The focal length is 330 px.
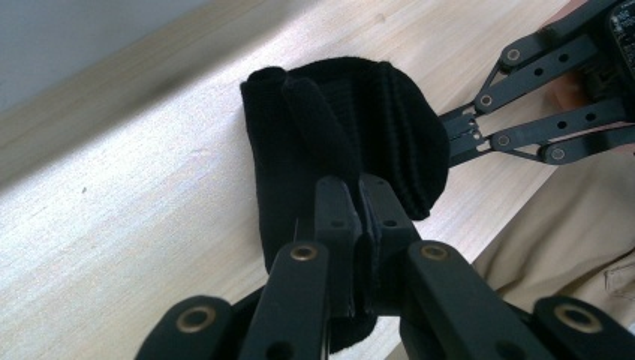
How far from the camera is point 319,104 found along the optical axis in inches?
4.23

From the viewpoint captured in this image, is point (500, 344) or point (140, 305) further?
point (140, 305)

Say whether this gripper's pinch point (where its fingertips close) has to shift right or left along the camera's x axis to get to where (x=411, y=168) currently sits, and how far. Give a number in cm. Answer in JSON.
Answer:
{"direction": "right", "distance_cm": 3.1}

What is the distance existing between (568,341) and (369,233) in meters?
0.044

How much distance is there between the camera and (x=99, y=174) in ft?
0.452

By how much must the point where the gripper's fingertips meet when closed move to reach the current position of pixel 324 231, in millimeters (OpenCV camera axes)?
(-9, 6, -34)

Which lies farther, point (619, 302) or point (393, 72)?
point (619, 302)

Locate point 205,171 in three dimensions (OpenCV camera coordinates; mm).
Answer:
(-52, -4, 152)

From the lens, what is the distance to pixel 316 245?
0.074 m

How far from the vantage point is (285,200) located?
12.7cm

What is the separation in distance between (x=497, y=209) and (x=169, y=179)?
0.193 m

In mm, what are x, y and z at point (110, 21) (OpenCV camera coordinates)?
(-90, -69, 141)

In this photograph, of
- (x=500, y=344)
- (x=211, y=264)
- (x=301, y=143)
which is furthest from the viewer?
(x=211, y=264)

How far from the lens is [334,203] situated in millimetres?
90

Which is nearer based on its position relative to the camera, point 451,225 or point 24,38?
point 24,38

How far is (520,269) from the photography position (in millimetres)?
328

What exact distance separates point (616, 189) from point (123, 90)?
43.6cm

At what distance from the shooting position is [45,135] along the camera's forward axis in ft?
0.434

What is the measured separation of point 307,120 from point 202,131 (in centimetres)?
6.7

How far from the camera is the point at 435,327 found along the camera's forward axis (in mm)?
57

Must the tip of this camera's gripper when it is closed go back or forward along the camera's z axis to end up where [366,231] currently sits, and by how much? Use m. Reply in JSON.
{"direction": "back", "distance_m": 0.026}

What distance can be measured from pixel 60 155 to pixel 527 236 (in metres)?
0.378

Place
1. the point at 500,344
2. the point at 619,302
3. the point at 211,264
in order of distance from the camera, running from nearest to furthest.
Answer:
1. the point at 500,344
2. the point at 211,264
3. the point at 619,302

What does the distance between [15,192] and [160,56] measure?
81 millimetres

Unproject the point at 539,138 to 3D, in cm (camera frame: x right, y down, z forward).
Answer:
(10.3, -1.9, 14.8)

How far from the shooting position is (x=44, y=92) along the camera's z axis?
0.435ft

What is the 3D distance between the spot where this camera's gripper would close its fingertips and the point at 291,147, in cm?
3.1
